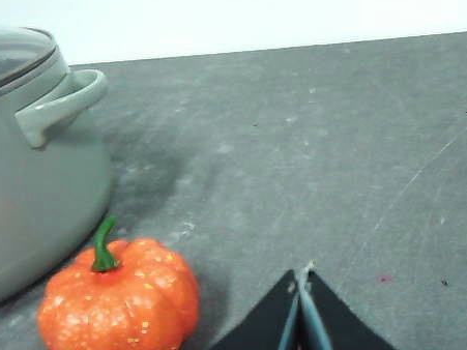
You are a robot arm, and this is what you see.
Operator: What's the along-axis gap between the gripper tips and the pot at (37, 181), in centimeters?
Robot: 16.4
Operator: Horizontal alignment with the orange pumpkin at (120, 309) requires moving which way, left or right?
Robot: left
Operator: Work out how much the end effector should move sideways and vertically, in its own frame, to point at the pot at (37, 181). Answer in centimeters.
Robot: 16.5 to the left, then 2.9 down
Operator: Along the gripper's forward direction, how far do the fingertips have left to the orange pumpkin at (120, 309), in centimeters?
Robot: 8.3
